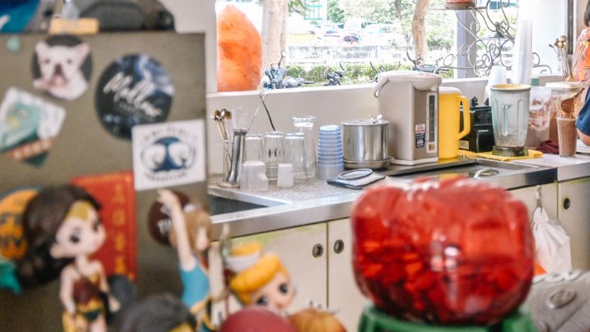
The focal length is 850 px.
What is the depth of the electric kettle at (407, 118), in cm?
318.8
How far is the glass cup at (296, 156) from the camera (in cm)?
298.4
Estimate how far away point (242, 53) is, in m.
3.152
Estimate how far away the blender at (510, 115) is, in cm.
346.5
